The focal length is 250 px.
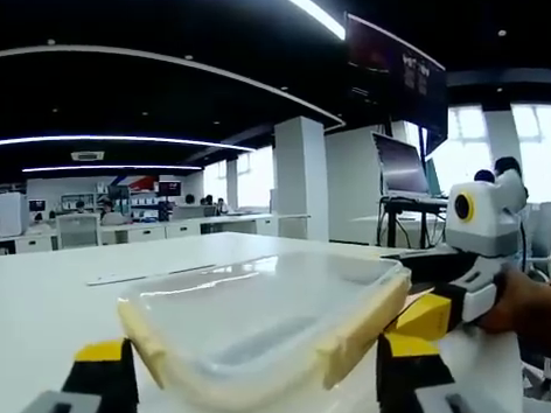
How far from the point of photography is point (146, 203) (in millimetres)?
5167

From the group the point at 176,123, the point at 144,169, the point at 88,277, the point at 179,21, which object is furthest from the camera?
the point at 144,169

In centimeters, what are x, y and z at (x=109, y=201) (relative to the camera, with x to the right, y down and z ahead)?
(-382.5, -19.4, 476.5)

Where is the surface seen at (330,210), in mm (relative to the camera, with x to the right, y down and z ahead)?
(1214, 78, 5303)

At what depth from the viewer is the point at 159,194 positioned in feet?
16.45

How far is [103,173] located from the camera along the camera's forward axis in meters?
5.08

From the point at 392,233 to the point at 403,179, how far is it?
0.753 ft

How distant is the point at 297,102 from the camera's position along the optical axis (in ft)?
13.18

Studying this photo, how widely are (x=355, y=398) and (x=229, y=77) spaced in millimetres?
3672

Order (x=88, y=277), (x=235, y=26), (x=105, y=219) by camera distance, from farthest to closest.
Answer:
(x=105, y=219), (x=235, y=26), (x=88, y=277)

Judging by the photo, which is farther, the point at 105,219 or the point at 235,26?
the point at 105,219

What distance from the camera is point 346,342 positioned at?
0.08 metres

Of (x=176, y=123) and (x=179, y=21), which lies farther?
(x=176, y=123)

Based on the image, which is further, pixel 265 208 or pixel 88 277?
pixel 265 208

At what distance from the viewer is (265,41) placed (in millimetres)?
2430

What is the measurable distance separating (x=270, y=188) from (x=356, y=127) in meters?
2.38

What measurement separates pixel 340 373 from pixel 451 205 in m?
0.20

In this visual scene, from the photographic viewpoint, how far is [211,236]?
112.0cm

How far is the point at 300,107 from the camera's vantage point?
4.32 metres

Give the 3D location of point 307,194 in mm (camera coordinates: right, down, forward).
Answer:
(575, -222, 4392)

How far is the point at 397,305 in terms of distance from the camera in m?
0.13

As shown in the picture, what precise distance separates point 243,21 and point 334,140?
363.5cm

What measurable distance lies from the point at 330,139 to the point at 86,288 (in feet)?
18.07
